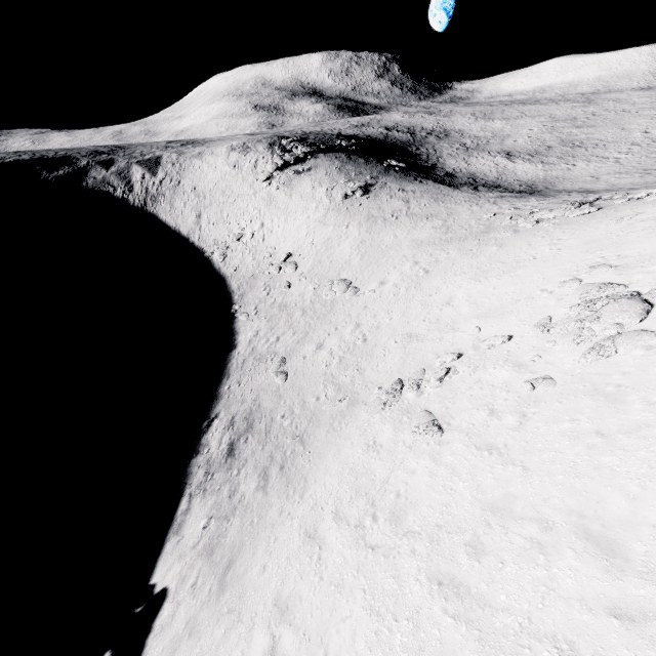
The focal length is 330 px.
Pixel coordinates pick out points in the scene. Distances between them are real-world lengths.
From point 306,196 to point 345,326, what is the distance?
25940mm

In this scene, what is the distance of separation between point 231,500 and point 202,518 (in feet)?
4.33

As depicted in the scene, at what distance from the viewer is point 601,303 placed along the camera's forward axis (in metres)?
12.1

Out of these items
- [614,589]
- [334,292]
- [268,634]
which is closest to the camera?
[614,589]

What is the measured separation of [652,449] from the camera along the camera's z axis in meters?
7.15

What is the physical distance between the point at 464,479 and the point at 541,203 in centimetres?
2878

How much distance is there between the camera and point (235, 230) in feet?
145

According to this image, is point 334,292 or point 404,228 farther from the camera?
point 404,228

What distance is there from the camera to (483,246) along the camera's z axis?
24766mm

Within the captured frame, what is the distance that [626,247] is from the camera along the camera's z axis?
14898mm

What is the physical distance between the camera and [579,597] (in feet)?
19.1

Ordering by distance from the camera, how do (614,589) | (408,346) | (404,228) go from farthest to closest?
1. (404,228)
2. (408,346)
3. (614,589)

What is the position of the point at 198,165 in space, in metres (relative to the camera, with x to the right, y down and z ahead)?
(-19.88, -24.90, 50.28)

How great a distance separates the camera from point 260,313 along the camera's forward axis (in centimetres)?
3309

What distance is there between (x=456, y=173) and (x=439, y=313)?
38056 mm

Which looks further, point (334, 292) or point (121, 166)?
point (121, 166)

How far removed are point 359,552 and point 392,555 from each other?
116 cm

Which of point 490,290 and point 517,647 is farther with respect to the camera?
point 490,290

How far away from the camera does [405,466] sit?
1176 centimetres

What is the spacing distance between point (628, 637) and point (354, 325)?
20963 millimetres

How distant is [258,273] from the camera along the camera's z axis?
3909cm

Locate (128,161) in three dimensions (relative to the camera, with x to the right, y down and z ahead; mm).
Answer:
(-31169, -26041, 51281)

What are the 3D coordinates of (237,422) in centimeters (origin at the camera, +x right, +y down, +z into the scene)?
(-563, 589, 2036)
